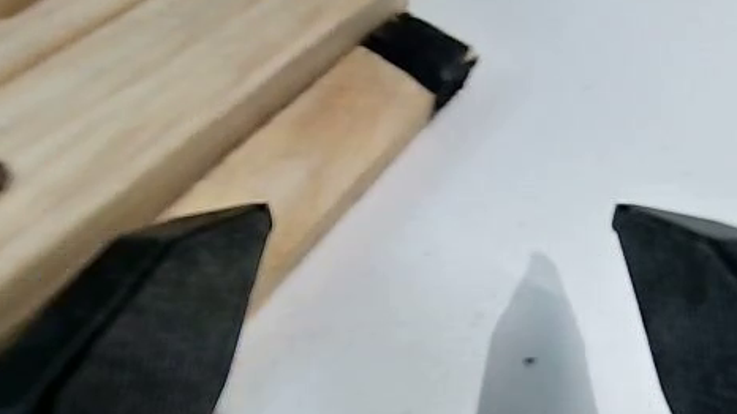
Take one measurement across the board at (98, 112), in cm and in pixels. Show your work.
Actual size ≈ 3.7 cm
Endpoints: (53, 58), (170, 199)
Size in the image = √((170 − 53)² + (199 − 58)²) = 183 px
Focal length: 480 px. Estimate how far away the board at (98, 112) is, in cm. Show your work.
Distance from the camera = focal length × actual size ÷ size in the image = 480 × 3.7 ÷ 183 = 9.7 cm
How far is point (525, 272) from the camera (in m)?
0.111
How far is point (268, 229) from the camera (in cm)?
9.9
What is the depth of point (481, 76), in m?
0.138
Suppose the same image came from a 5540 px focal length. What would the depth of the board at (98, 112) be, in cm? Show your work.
Distance from the camera = focal length × actual size ÷ size in the image = 5540 × 3.7 ÷ 183 = 112.0 cm
